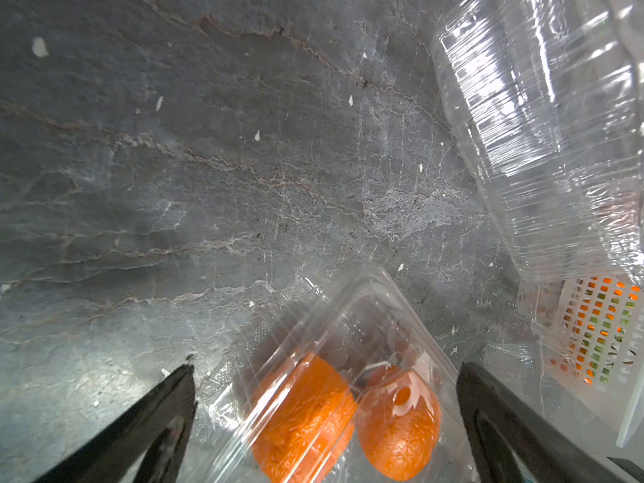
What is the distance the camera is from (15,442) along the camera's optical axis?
0.106 meters

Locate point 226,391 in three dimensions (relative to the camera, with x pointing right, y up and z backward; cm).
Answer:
(-5.0, -7.4, -14.7)

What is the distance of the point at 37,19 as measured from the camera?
8.4cm

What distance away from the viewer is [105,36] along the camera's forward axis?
0.303 ft

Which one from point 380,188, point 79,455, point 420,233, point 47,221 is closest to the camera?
point 79,455

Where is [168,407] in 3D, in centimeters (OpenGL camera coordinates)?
(-4.5, -4.6, -8.3)

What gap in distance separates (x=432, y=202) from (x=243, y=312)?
15.3 cm

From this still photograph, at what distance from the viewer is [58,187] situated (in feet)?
0.314

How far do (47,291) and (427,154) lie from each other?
0.209 meters

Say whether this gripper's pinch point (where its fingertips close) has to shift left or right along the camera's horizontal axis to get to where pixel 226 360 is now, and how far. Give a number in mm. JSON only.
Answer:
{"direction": "left", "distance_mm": 52}

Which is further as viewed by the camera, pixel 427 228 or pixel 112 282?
pixel 427 228

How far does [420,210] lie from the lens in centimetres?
19.8

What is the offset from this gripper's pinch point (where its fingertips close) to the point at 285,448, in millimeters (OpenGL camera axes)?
(-19, -43, -33)

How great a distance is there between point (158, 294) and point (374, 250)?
0.409 ft

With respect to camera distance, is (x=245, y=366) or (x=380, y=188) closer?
(x=245, y=366)

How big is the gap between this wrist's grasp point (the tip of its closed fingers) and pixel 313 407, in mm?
52

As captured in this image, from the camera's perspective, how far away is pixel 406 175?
182 mm

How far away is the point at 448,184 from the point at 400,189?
2.13 inches

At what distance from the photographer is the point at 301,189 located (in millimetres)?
144

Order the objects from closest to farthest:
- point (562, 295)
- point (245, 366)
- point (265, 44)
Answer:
point (265, 44) → point (245, 366) → point (562, 295)

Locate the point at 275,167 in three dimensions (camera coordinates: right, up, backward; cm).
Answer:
(-2.3, 3.4, -13.3)

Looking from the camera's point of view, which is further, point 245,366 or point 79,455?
point 245,366

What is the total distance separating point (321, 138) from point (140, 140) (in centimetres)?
8.1

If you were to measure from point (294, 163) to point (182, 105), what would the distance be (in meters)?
0.053

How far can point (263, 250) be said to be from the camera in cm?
14.0

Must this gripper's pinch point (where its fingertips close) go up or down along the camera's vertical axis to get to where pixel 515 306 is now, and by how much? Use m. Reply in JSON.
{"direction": "down", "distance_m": 0.028}

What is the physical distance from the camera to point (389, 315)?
0.205 m
